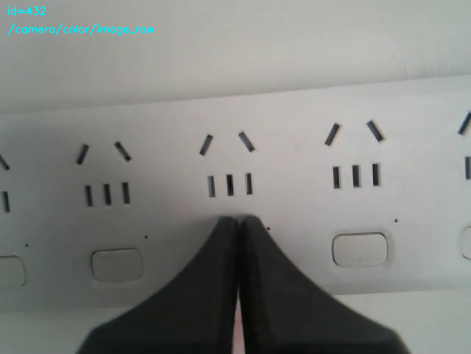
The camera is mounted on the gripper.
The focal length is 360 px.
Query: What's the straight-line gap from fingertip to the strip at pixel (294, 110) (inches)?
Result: 2.1
